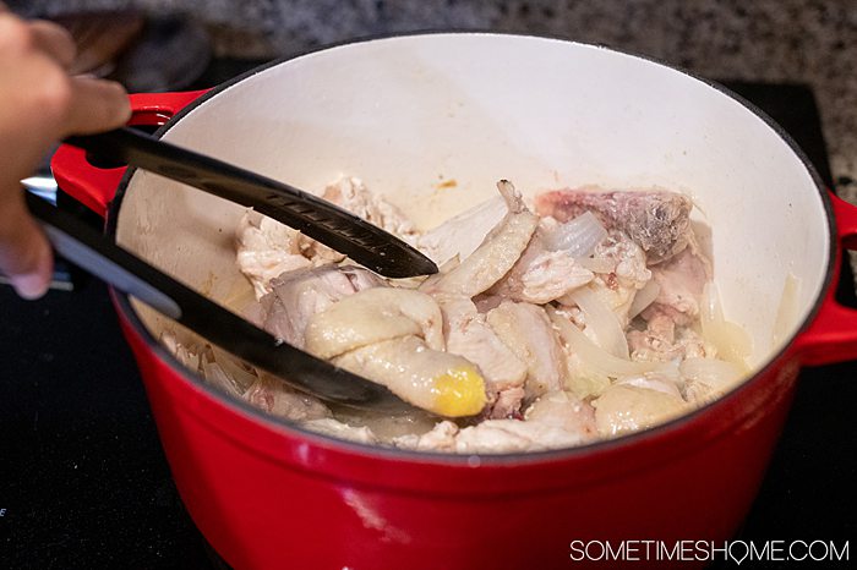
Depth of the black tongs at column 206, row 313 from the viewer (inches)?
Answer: about 19.0 in
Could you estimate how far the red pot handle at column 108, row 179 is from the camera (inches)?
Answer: about 21.7 in
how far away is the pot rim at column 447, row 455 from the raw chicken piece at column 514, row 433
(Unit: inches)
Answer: about 3.1 in
